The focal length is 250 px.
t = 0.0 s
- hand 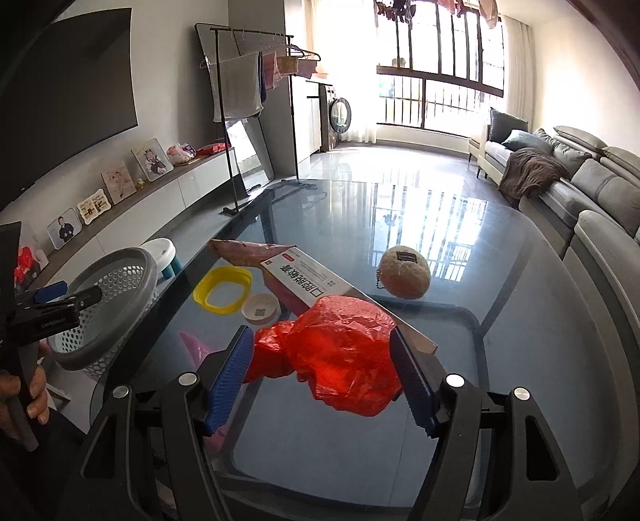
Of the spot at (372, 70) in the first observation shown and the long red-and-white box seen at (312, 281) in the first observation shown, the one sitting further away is the spot at (372, 70) in the first observation shown.
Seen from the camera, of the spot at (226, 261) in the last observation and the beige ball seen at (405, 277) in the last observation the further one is the spot at (226, 261) in the last observation.
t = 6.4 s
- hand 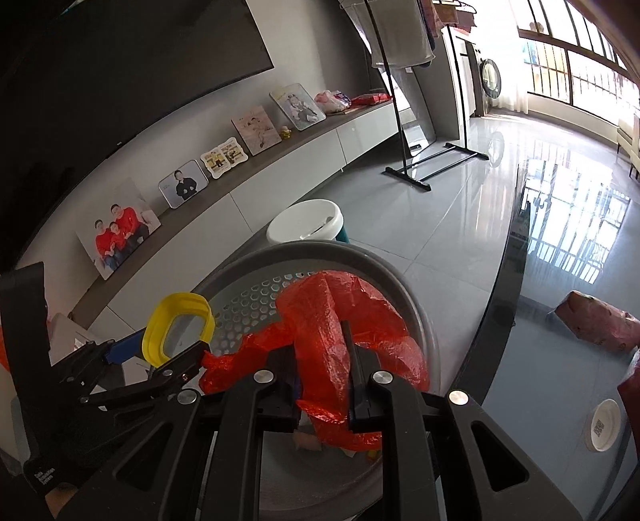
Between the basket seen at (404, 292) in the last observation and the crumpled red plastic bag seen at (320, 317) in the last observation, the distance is 0.089 m.
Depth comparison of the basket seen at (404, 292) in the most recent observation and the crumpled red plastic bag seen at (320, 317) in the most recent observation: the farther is the basket.
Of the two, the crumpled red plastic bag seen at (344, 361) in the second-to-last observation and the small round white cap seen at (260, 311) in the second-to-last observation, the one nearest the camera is the crumpled red plastic bag.
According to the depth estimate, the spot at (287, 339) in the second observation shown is 0.116 m from the camera.
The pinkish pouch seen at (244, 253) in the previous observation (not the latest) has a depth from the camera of 0.329 m.
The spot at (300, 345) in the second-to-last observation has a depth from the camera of 0.135 m.
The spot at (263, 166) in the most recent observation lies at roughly 0.776 m from the camera.
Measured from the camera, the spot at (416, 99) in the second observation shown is 1.294 m away.
